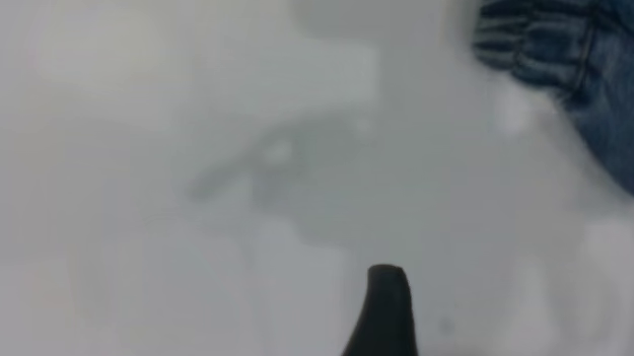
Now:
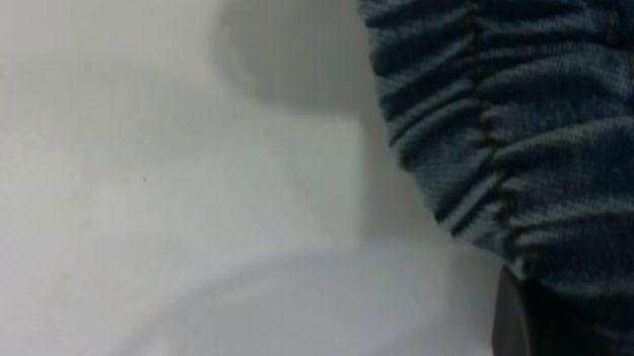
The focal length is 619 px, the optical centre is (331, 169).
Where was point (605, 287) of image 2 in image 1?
moved
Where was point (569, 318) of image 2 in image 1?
on the gripper
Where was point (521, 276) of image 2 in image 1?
on the gripper
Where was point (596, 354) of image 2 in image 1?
on the gripper
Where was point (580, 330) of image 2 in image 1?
on the gripper
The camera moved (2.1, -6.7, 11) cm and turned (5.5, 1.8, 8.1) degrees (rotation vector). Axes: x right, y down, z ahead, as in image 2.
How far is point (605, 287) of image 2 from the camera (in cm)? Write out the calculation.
Same point in image 1: it moved, so can't triangulate
Depth by eye ≈ 11.0 cm
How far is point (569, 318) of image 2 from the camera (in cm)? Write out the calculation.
Same point in image 1: it moves with the camera, so can't triangulate
Depth by eye ≈ 10.5 cm
